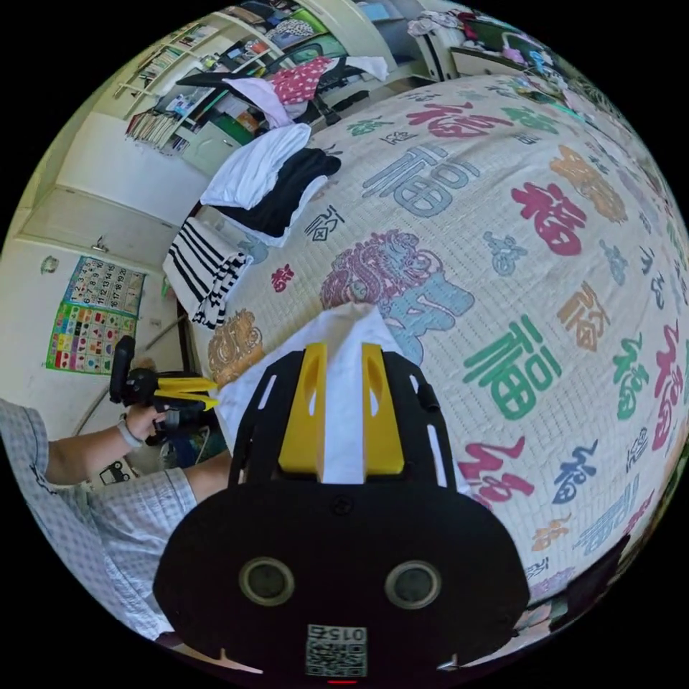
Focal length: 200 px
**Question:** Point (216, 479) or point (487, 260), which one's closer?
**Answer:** Point (487, 260)

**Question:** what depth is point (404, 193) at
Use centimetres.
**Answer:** Roughly 21 cm

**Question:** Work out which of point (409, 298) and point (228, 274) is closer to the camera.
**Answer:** Point (409, 298)

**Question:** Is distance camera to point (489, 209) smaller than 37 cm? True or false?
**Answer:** True

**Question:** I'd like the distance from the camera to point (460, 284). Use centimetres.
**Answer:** Roughly 18 cm

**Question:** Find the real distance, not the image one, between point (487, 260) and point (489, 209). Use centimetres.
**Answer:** Roughly 7 cm

